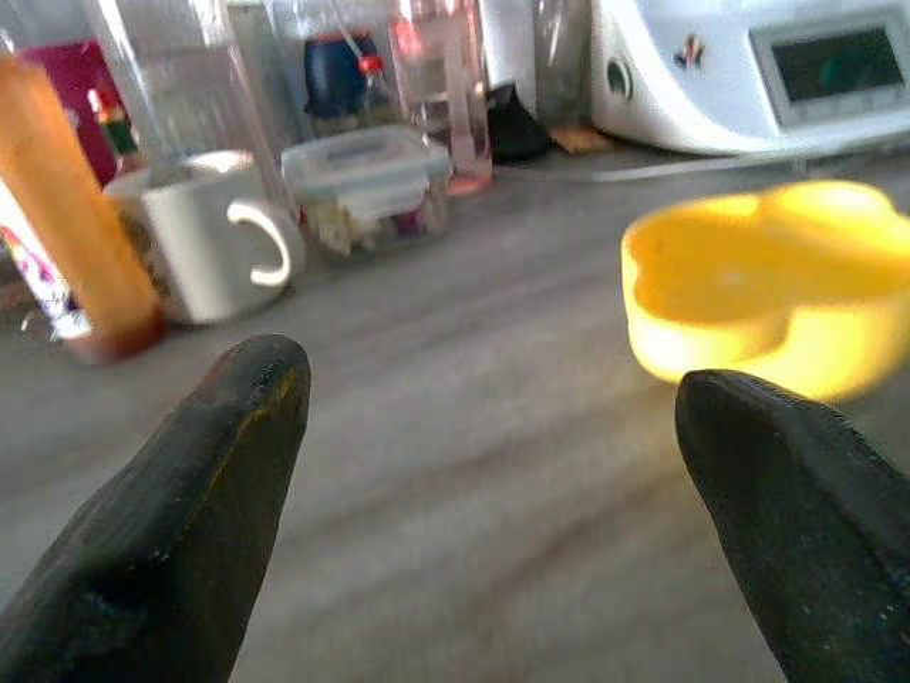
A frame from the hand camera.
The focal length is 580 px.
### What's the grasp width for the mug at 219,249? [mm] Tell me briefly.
77 millimeters or so.

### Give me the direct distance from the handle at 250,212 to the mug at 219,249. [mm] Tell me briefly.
Estimated: 29 millimeters.

